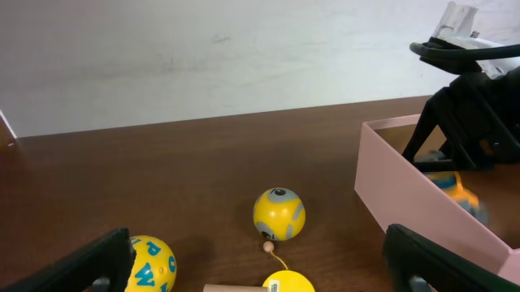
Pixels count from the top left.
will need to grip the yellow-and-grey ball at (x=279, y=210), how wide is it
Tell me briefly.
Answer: My estimate is 5.4 cm.
